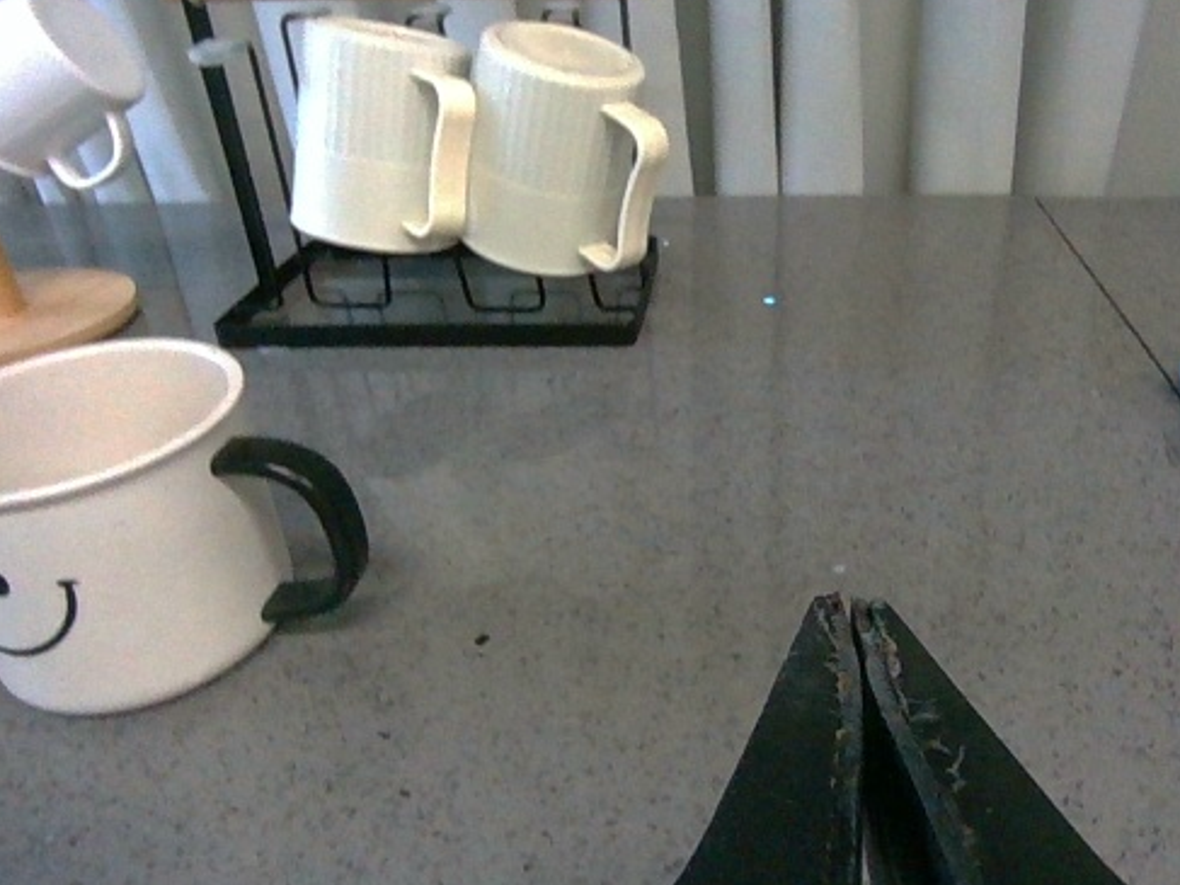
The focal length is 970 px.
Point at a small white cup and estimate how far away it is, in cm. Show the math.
Position in the image: (386, 100)
Edge pixels: (376, 250), (391, 25)
Apparent size = √((391 − 376)² + (250 − 25)²) = 225 px
True size ≈ 10.4 cm
Depth = focal length × true size ÷ apparent size = 970 × 10.4 ÷ 225 = 44.8 cm
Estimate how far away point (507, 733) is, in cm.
28.7
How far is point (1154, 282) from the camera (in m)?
0.569
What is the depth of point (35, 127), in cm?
47.0
